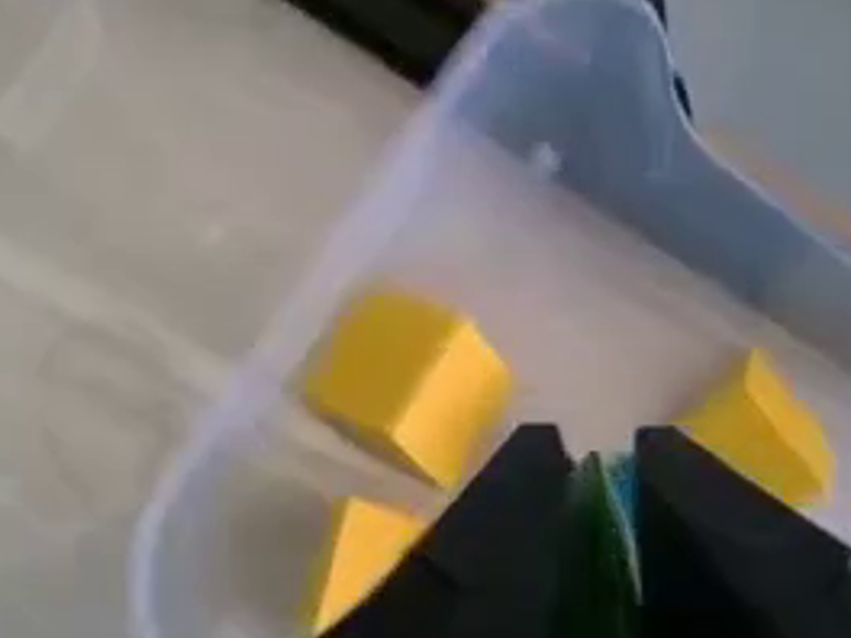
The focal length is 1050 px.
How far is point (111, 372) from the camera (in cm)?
23.4
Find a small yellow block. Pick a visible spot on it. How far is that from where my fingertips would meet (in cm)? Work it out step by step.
Where the fingertips would meet: at (584, 484), depth ≈ 10.9 cm
Small yellow block: at (410, 378), depth ≈ 22.5 cm
Forward = object depth - fingertip depth = 22.5 - 10.9 = 11.6 cm
Right of the fingertips ≈ -2.6 cm
Down from the fingertips ≈ -0.3 cm
Total distance = √(forward² + right² + down²) = √(11.6² + (-2.6)² + (-0.3)²) = 11.9 cm
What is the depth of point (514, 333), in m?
0.26
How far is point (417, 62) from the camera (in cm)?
26.5
